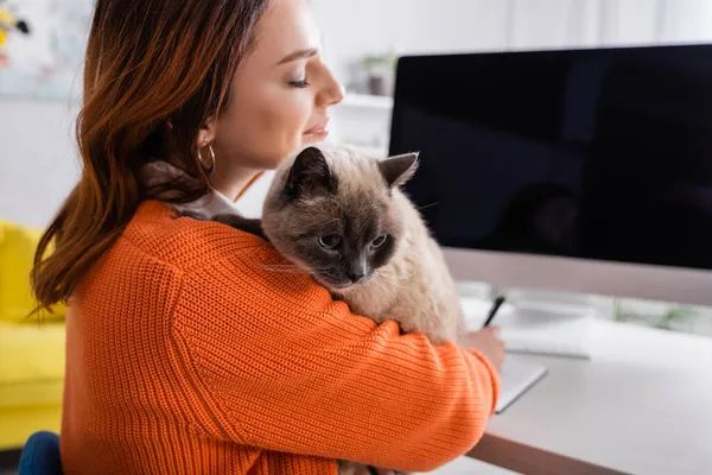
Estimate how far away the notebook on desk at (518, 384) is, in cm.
116.3
